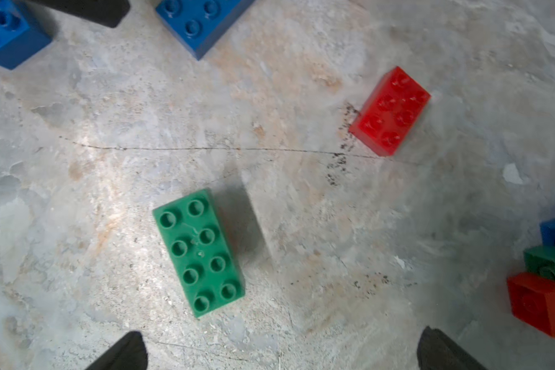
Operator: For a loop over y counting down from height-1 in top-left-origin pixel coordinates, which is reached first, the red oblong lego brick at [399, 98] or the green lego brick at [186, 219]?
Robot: the green lego brick
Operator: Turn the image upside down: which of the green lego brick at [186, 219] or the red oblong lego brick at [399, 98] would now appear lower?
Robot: the red oblong lego brick
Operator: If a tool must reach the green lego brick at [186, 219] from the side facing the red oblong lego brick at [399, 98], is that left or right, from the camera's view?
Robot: right
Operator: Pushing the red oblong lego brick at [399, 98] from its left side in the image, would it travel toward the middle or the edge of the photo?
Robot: the edge
